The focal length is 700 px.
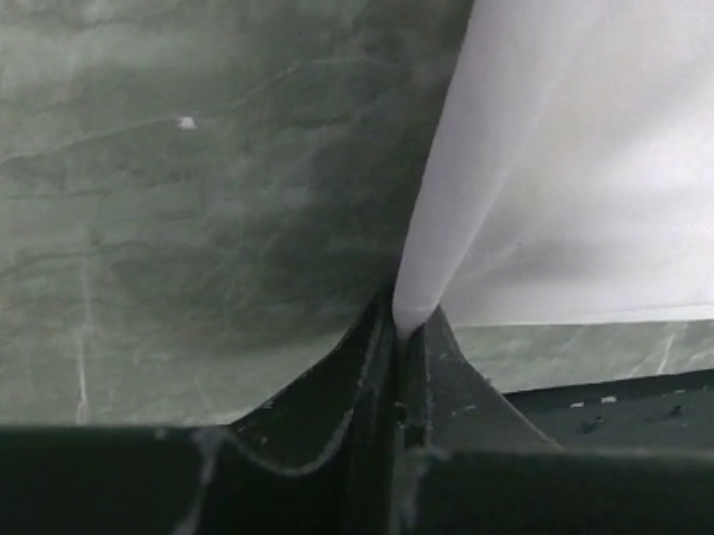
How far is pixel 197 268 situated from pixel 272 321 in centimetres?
2.2

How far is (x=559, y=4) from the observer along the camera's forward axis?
0.109 meters

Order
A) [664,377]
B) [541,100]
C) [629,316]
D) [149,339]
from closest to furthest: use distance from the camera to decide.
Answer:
1. [541,100]
2. [149,339]
3. [629,316]
4. [664,377]

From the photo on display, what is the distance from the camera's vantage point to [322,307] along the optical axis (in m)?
0.149

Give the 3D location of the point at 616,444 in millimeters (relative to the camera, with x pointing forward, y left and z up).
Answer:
(219, -83, -57)

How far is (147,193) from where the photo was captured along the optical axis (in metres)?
0.121

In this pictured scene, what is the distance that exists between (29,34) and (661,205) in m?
0.121

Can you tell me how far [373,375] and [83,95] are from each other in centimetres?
5.9

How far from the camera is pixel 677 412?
0.216m

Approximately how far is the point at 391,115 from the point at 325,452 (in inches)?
2.64

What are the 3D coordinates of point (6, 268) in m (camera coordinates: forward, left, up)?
(0.125, 0.059, 0.000)

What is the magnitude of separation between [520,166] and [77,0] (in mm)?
79

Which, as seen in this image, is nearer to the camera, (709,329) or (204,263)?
(204,263)

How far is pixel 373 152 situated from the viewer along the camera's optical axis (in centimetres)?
12.5

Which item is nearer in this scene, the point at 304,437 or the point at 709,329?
the point at 304,437

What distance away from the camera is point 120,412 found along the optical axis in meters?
0.158

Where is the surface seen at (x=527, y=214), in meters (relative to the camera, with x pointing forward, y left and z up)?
(0.141, -0.035, 0.011)

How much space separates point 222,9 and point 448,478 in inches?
3.43

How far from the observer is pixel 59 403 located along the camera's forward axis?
0.496 feet

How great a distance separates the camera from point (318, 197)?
0.129 m

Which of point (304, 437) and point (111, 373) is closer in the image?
point (304, 437)

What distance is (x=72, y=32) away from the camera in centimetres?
10.0

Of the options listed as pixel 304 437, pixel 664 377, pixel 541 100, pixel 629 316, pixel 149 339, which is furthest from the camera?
pixel 664 377
